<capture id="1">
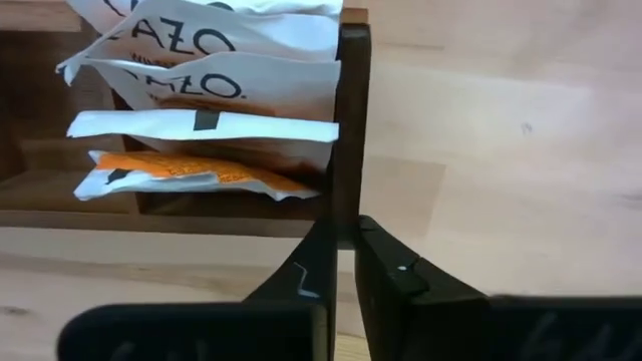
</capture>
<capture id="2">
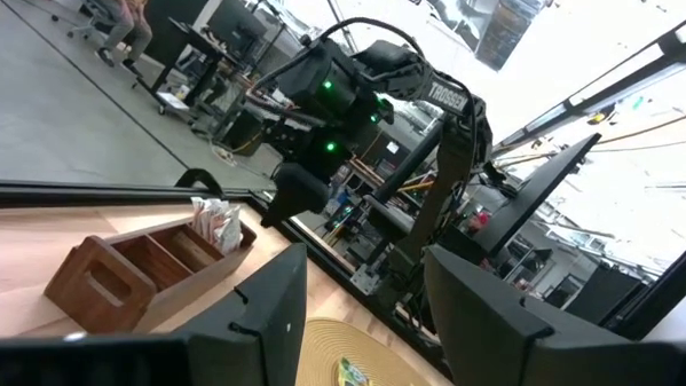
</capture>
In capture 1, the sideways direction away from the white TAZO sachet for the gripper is right.
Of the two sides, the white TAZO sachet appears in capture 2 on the left.
